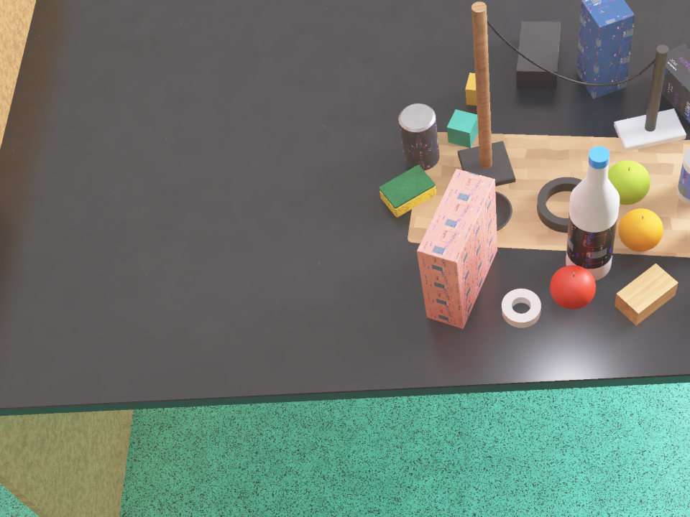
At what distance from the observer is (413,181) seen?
6.251 ft

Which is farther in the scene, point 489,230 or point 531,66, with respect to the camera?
point 531,66

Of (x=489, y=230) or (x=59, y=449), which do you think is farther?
(x=59, y=449)

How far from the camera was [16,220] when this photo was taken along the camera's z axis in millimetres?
2030

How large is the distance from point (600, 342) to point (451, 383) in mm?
254

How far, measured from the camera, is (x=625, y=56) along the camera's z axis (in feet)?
6.303

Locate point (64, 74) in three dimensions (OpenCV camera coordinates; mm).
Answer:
(-595, -391, 2228)

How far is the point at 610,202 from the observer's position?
1618 millimetres

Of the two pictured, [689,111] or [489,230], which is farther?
[689,111]

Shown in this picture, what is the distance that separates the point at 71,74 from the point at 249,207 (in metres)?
0.559

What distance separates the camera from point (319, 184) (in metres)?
1.974

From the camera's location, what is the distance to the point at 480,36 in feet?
5.372

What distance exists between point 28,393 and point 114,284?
24.6cm

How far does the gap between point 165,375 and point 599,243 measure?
2.490 ft

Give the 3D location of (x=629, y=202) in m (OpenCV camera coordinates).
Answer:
(0.494, -0.097, 1.822)

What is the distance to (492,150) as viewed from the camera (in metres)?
1.941

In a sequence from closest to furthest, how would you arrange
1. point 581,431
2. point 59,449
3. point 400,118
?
point 400,118, point 59,449, point 581,431

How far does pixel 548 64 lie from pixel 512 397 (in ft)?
3.352

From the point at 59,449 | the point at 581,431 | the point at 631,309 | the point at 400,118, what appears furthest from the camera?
the point at 581,431

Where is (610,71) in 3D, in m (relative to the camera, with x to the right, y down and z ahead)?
(0.491, -0.346, 1.942)

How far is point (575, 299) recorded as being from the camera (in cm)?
171.2

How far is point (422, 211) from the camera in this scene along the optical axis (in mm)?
1908

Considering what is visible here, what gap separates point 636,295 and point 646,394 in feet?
3.384
